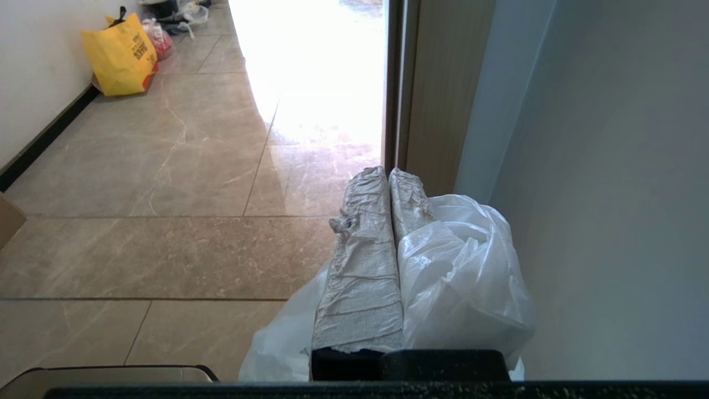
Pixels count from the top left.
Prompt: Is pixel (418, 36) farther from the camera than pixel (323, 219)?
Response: no

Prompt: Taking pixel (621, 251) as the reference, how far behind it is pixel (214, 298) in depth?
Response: ~55.1 centimetres

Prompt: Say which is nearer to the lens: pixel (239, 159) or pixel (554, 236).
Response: pixel (554, 236)

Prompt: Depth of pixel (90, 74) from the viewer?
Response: ~147.5 centimetres

